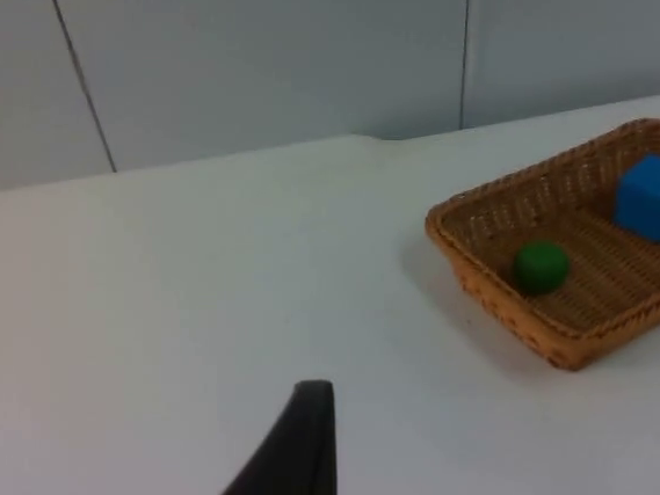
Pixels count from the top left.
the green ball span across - 43mm
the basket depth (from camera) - 532mm
